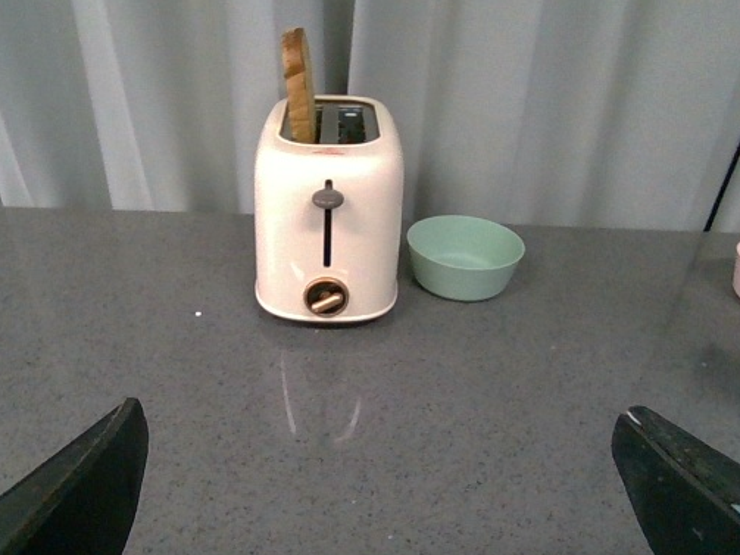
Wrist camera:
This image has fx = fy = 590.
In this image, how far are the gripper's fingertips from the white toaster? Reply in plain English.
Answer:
Looks like 14.2 inches.
